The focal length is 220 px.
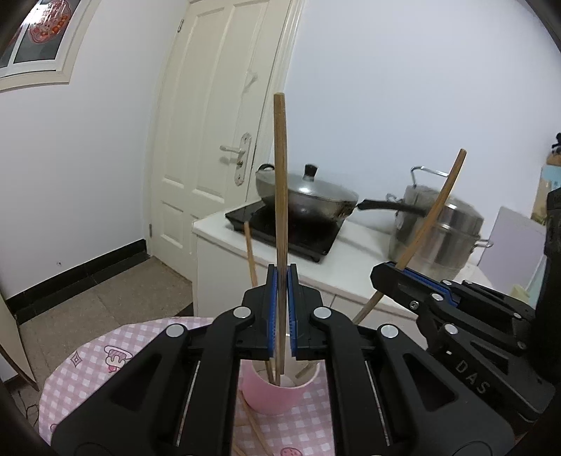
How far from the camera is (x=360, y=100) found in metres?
0.731

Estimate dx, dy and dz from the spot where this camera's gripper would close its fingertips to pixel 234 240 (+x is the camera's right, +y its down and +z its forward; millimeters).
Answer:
(-118, 26, 394)

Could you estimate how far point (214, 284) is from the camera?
557 mm

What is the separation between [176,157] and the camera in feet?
3.866

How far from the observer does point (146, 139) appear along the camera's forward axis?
4.106 feet

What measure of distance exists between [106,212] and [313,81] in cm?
148.5

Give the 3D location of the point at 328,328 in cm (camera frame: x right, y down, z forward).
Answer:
(1.7, 4.1, 7.0)

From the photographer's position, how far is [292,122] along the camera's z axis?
0.863 m

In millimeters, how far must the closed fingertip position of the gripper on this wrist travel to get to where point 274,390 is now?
146

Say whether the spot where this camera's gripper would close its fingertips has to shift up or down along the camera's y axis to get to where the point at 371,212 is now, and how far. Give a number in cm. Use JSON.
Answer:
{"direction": "up", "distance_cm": 5.1}

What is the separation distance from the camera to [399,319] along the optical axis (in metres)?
0.380

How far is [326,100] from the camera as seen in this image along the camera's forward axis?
2.572 feet

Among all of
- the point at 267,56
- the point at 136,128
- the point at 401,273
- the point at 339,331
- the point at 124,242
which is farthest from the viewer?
the point at 124,242

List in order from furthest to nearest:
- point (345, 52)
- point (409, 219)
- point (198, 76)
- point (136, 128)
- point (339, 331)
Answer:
point (136, 128), point (198, 76), point (345, 52), point (409, 219), point (339, 331)

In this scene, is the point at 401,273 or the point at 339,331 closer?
the point at 339,331

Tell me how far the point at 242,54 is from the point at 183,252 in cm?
125.4

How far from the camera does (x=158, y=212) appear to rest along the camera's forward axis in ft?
4.483

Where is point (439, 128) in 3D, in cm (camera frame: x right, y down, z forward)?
(61.3, -34.1, 63.1)

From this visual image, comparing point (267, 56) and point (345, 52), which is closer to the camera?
point (345, 52)

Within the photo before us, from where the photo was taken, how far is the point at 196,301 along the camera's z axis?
61.5cm

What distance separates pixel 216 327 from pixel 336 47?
1.019m

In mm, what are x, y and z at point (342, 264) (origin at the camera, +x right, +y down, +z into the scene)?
(149, 120, 518)

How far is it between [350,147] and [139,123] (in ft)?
4.424

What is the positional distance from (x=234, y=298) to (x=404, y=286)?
510 mm

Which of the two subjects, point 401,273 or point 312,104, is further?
point 312,104

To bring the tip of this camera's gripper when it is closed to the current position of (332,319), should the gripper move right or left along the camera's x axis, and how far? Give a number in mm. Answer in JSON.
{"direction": "right", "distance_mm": 19}

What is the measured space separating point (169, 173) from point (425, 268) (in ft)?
4.568
